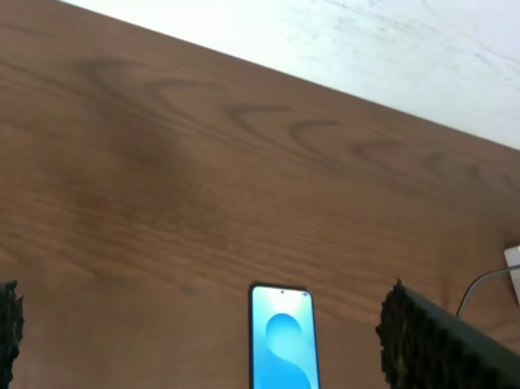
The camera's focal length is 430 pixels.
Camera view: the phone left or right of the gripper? right
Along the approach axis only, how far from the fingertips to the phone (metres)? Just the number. 0.264
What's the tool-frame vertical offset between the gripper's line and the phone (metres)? 0.277 down
